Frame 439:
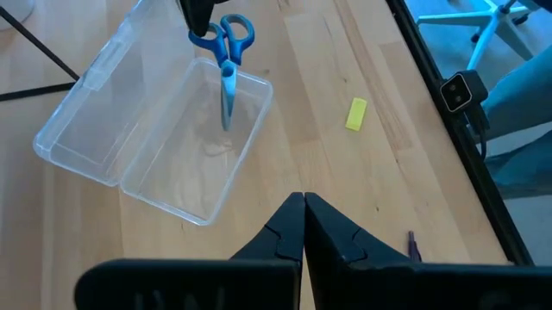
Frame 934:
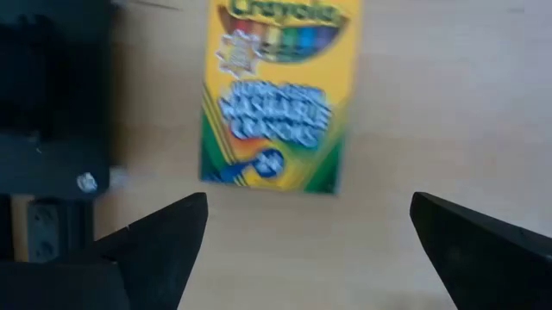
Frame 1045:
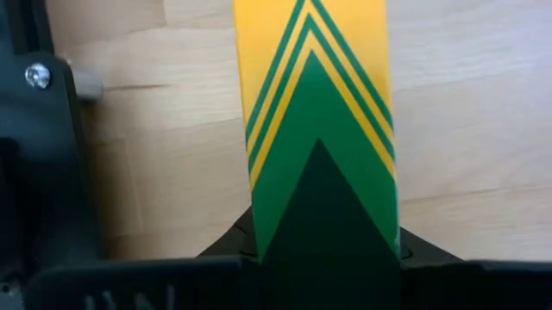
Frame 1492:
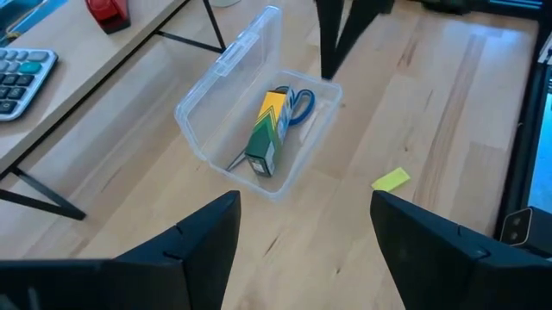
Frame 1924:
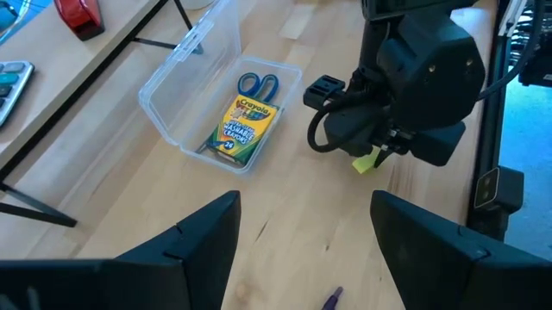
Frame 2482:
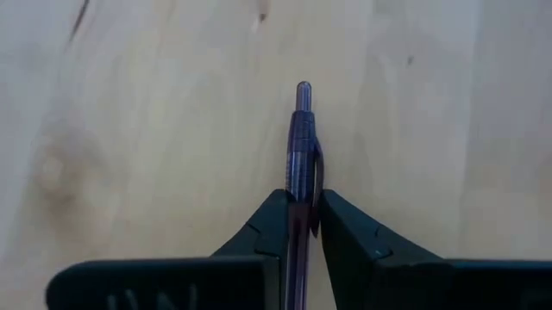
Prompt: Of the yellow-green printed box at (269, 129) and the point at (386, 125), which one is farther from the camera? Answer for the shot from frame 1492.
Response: point at (386, 125)

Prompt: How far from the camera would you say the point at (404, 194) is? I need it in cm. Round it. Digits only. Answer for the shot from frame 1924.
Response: 38

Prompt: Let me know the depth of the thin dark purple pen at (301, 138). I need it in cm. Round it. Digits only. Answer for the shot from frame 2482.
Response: 11

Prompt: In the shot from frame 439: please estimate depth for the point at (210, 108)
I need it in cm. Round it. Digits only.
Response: 41

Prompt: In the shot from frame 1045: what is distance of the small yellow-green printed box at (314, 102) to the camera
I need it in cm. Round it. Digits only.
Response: 5

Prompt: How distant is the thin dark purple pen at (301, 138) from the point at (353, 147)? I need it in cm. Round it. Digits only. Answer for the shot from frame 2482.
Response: 3

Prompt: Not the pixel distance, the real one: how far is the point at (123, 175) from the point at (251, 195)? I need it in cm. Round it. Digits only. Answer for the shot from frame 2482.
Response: 6

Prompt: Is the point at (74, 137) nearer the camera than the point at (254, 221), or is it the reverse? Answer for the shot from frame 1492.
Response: point at (254, 221)

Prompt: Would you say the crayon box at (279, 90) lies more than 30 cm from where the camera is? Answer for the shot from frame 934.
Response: No

